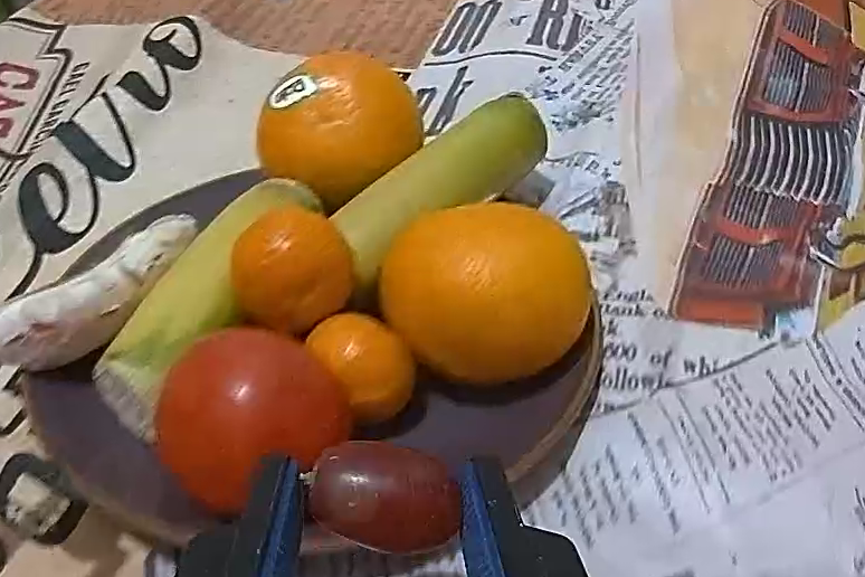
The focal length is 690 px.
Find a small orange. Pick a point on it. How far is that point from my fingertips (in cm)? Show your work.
Where the fingertips would meet: pixel (378, 501), depth ≈ 12.9 cm
Small orange: pixel (366, 353), depth ≈ 19.1 cm
Forward = object depth − fingertip depth = 19.1 − 12.9 = 6.2 cm
Right of the fingertips ≈ -0.3 cm
Down from the fingertips ≈ -2.5 cm
Total distance = √(forward² + right² + down²) = √(6.2² + (-0.3)² + (-2.5)²) = 6.7 cm
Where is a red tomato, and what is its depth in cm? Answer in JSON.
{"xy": [247, 395], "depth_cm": 15.9}
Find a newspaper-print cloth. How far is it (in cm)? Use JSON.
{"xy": [862, 429], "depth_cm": 17.2}
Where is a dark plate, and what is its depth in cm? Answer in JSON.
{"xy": [514, 425], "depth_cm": 19.3}
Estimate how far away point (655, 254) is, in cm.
24.0
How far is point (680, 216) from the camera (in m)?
0.25
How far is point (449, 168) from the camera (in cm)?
24.6
